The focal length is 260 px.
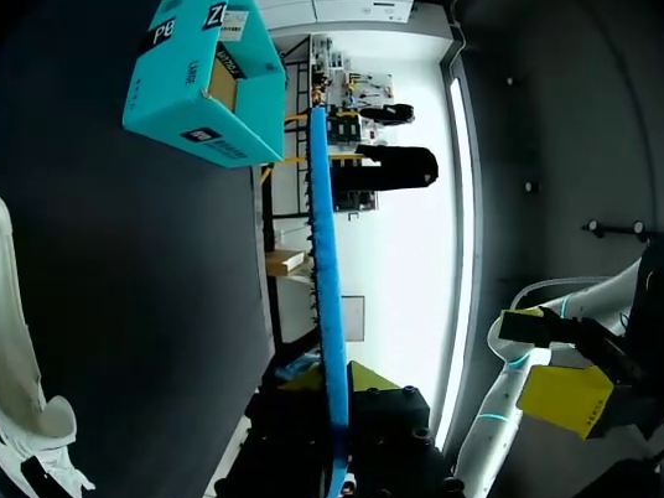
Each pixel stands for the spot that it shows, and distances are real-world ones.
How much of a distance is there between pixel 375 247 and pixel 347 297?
2.306 feet

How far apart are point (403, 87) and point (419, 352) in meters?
3.647

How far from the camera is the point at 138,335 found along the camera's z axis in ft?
0.977

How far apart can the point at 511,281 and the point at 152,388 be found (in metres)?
3.543

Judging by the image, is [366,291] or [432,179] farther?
[366,291]

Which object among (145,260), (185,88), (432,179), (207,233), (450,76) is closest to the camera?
(185,88)

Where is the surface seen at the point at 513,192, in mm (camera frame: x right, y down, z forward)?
(2222, -730, 2615)

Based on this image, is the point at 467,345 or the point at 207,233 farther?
the point at 467,345

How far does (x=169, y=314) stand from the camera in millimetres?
385

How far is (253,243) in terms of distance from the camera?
0.844 m

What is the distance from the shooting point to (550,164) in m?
2.010

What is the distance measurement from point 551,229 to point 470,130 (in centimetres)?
148.5

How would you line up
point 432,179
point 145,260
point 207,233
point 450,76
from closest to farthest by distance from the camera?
point 145,260 < point 207,233 < point 432,179 < point 450,76

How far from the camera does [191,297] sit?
0.466 metres

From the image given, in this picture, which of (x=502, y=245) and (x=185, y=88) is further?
(x=502, y=245)

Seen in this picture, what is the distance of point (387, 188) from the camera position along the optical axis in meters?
2.182

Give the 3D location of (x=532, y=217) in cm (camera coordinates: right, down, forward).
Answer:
(235.8, -41.2, 242.7)

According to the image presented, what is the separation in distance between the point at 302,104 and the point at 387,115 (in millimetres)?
1349

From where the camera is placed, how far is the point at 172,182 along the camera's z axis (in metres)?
0.408

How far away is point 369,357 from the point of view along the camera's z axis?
328.7 centimetres

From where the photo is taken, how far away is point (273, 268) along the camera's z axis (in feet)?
8.296

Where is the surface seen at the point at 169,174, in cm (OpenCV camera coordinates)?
(-29.4, -13.8, 39.3)

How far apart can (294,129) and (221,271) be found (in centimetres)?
296.9
